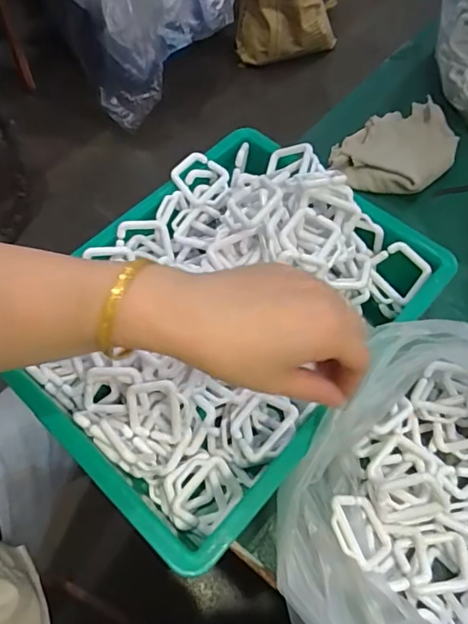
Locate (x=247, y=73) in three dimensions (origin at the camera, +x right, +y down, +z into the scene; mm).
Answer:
(62, -1047, 2093)

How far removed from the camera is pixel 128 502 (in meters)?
0.34

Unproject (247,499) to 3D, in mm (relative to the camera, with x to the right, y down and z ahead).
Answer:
(10, 132, 337)

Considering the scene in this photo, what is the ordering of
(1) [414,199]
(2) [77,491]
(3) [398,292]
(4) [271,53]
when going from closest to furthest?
(3) [398,292]
(1) [414,199]
(2) [77,491]
(4) [271,53]

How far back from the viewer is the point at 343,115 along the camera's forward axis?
0.69 meters

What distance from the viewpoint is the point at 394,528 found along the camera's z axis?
37.5 centimetres

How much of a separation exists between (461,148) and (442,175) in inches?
2.49

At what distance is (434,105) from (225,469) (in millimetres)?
558

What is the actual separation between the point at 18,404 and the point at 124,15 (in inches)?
55.55

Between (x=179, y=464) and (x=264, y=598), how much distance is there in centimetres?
84.5

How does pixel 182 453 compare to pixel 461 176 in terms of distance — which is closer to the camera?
pixel 182 453

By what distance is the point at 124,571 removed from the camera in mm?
1028

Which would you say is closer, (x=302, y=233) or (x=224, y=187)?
(x=302, y=233)

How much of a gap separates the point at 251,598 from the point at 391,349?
3.041 ft

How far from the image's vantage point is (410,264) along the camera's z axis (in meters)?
0.44

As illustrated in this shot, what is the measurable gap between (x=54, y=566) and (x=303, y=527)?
35.66 inches

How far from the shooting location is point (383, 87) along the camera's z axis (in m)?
0.69

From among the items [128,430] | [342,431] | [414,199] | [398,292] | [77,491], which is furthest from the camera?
[77,491]

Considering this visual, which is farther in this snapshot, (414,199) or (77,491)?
(77,491)

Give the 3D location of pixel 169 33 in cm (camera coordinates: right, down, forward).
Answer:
(-20.5, -89.0, 153.4)

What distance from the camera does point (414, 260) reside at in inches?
17.24

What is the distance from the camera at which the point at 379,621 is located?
0.34 m

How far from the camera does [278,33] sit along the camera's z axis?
6.268ft
